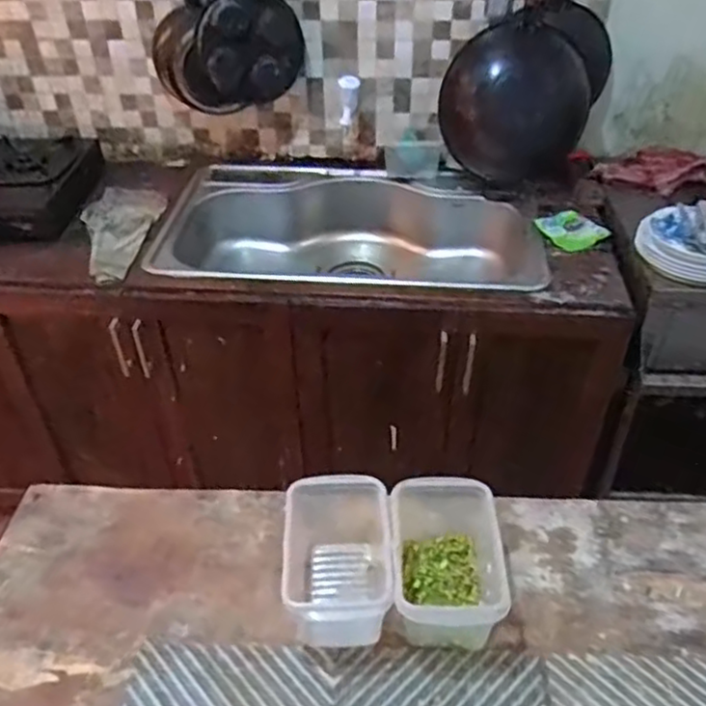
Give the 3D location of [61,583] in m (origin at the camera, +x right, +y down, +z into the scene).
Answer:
(-0.321, 0.254, 0.755)

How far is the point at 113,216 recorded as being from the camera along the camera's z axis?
1596 millimetres

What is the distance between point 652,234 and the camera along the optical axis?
136.0 cm

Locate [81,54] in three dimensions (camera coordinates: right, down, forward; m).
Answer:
(-0.683, -0.750, 1.724)

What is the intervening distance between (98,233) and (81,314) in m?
0.19

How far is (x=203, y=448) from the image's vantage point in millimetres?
1670

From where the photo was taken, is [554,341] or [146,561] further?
[554,341]

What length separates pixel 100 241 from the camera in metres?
1.52

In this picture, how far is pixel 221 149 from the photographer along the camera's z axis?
5.927 ft

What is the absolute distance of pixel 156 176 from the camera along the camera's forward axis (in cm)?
177.1

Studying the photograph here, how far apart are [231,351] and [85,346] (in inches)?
15.38

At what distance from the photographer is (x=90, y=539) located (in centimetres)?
80.3

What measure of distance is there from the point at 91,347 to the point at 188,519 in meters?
0.94

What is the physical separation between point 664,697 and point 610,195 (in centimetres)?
118.8

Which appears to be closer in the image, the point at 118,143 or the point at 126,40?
the point at 126,40

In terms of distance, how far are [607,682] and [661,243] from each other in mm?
950

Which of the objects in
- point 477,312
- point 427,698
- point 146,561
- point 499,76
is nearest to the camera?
point 427,698

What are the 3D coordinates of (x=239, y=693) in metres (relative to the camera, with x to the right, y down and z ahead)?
(-0.108, 0.326, 0.656)

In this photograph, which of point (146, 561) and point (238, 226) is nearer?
point (146, 561)

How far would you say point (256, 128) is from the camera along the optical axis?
1.75 m

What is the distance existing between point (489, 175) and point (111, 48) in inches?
38.85

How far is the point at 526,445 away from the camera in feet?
4.97

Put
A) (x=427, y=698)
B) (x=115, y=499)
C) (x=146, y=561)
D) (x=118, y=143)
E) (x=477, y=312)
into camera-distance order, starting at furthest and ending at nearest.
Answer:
(x=118, y=143) → (x=477, y=312) → (x=115, y=499) → (x=146, y=561) → (x=427, y=698)
